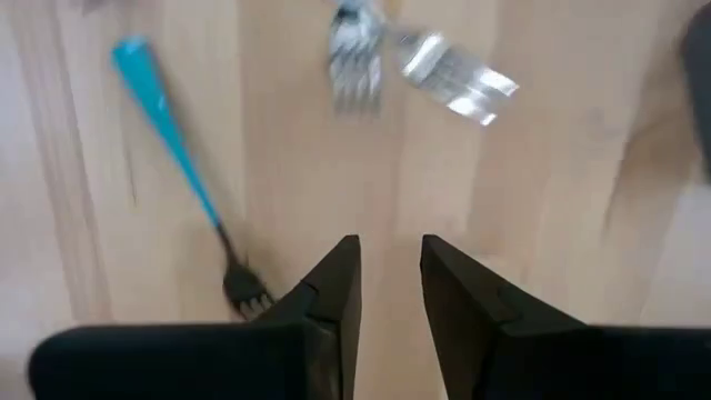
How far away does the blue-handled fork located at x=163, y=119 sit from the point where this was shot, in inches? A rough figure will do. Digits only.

8

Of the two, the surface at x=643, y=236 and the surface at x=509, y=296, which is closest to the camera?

surface at x=509, y=296

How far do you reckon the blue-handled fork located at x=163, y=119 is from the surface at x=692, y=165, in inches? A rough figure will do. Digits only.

13

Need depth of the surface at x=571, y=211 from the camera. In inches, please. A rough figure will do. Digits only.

9

